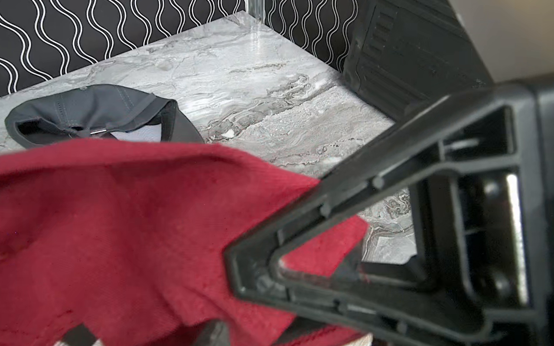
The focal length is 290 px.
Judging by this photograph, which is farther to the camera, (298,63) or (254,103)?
(298,63)

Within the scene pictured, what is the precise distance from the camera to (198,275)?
0.293ft

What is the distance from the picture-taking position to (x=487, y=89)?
0.208 ft

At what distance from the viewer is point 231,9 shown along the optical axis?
0.763m

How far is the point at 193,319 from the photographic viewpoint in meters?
0.092

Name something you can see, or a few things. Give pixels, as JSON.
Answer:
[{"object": "red cap", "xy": [70, 240]}]

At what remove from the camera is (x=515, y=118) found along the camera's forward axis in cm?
5.9

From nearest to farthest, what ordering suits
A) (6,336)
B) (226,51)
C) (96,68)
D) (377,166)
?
(377,166) < (6,336) < (96,68) < (226,51)

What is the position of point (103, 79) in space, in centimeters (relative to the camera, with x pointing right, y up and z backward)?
(-31.5, 16.1, -56.0)

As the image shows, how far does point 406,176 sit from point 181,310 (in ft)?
0.246

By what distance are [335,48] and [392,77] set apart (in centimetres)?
22.9

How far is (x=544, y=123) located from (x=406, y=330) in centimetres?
5.7

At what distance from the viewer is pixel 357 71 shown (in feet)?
1.767

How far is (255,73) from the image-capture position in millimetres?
601

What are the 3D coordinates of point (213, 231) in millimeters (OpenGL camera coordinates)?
(-18, -16, -88)

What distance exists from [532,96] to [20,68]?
68.2 cm

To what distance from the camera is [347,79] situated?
56.4 centimetres

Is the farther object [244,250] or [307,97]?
[307,97]
